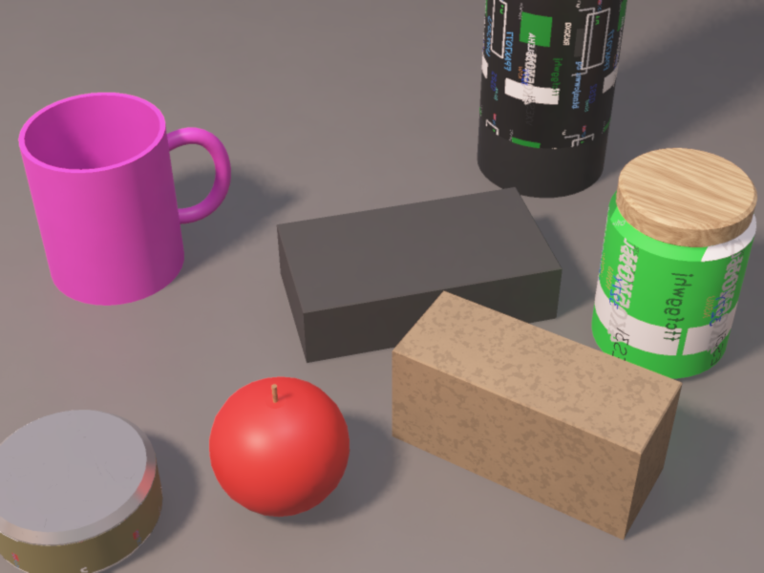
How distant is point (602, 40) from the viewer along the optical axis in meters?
0.734

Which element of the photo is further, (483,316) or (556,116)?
(556,116)

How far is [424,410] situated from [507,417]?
1.97 inches

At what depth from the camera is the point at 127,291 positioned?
719mm

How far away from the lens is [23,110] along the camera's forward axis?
88.8 centimetres

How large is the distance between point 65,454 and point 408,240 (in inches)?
9.23

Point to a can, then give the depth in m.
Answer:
[76, 493], 0.569 m

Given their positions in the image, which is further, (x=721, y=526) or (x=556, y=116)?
(x=556, y=116)

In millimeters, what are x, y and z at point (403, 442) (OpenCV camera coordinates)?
(11, 83, 639)

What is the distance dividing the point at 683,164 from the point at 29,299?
392 mm

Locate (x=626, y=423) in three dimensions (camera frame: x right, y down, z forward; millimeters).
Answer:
(114, 64, 561)

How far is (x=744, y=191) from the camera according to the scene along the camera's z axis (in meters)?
0.621

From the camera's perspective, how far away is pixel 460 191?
80.9 centimetres

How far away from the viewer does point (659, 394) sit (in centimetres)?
57.5

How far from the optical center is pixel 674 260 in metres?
0.611

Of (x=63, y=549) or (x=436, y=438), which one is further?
(x=436, y=438)

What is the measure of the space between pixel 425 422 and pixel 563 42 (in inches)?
10.17

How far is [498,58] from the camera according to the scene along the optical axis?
754 millimetres
